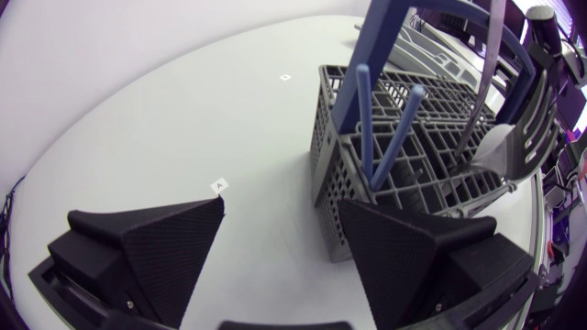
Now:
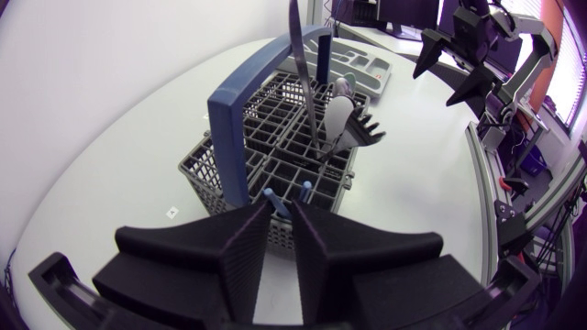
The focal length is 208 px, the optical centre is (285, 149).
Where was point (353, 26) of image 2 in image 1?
[438, 29]
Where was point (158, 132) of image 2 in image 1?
[221, 82]
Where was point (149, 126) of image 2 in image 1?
[212, 73]
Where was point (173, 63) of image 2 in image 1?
[251, 14]
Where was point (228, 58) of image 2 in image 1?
[313, 24]
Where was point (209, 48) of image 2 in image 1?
[292, 9]
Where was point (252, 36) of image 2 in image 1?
[338, 10]
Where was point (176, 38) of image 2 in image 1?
out of view
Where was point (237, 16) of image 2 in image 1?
out of view
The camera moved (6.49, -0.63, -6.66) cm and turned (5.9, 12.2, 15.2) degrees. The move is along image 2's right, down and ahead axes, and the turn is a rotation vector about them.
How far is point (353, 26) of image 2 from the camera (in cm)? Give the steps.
Same point in image 1: (438, 29)
Lens distortion: too large to triangulate
Estimated depth ≈ 118.9 cm
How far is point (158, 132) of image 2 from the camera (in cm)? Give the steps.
Same point in image 1: (221, 82)
Lens distortion: too large to triangulate
Estimated depth ≈ 39.6 cm
